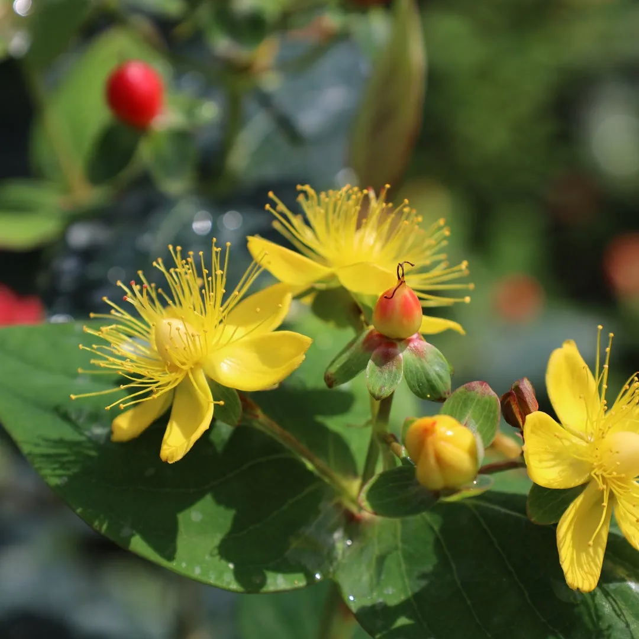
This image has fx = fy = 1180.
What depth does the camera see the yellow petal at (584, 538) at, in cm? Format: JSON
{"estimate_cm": 14.9}

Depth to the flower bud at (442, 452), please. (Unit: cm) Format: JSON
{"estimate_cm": 14.2}

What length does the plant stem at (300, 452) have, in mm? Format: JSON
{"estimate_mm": 22}

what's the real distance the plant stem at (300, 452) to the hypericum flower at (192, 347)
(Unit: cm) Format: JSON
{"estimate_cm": 2.1}

